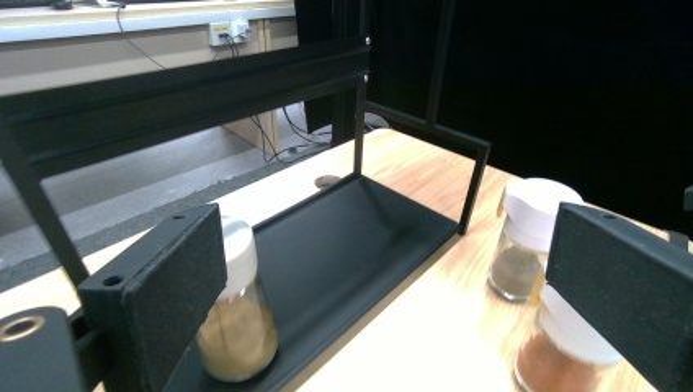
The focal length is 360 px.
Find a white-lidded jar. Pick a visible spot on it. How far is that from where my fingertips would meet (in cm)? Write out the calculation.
Where the fingertips would meet: pixel (379, 216), depth ≈ 11.2 cm
White-lidded jar: pixel (535, 196), depth ≈ 32.6 cm
Ahead = object depth - fingertip depth = 32.6 - 11.2 = 21.4 cm
Right of the fingertips ≈ 16.5 cm
Down from the fingertips ≈ -0.5 cm
Straight-line distance = √(ahead² + right² + down²) = √(21.4² + 16.5² + (-0.5)²) = 27.0 cm
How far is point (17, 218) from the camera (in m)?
1.50
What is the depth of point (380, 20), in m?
1.06
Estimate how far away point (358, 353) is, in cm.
33.2
